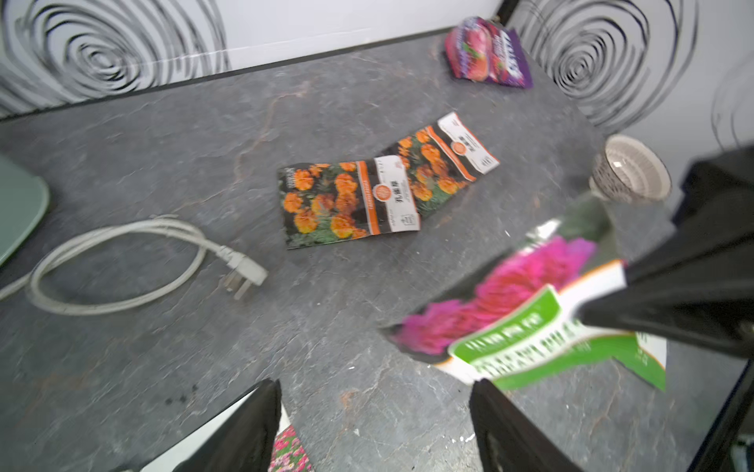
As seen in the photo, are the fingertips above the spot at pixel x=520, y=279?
No.
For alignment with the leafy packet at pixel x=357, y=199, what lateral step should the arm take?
Left: 2.2 cm.
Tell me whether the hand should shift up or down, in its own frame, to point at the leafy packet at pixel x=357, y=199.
Down.
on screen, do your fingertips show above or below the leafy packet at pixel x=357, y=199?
Below.
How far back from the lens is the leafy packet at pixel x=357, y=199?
34.5 cm.
